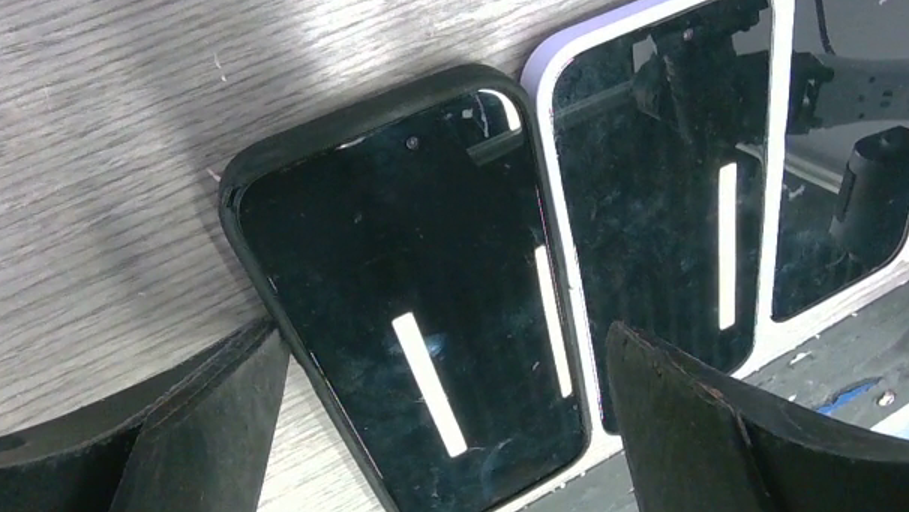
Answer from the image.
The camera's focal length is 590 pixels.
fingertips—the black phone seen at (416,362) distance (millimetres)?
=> The gap between the jaw tips and the black phone seen at (416,362) is about 17 millimetres.
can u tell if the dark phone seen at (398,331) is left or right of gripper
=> The lateral correction needed for the dark phone seen at (398,331) is to the left.
